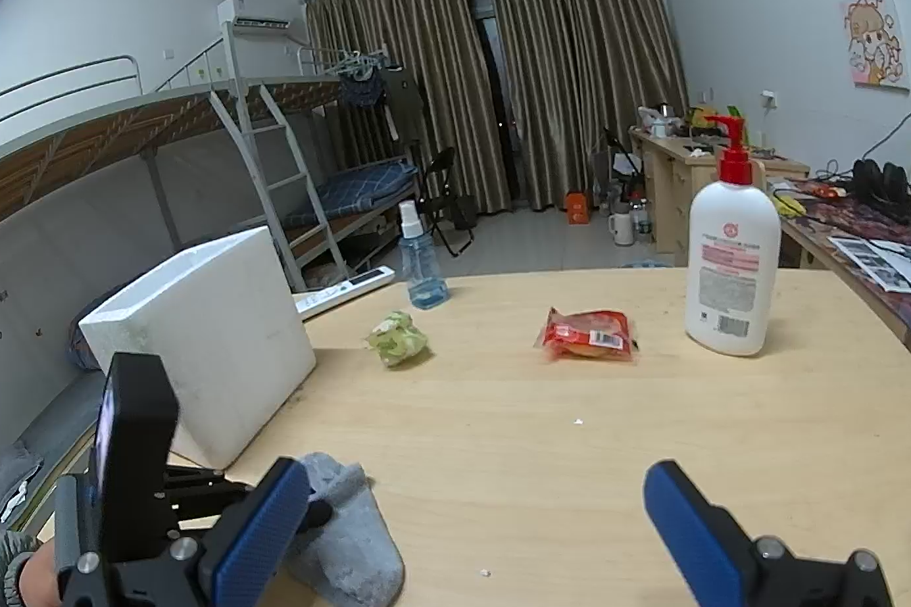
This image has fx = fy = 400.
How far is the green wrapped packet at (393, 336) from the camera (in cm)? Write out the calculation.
Actual size: about 4.7 cm
Edges: (381, 321), (412, 360)
Size in the image = sqrt((412 - 381)^2 + (360 - 321)^2) = 50 px
Distance = focal length * actual size / size in the image = 400 * 4.7 / 50 = 37.6 cm
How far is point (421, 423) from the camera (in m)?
0.310
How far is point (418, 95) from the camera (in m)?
3.092
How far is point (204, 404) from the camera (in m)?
0.274
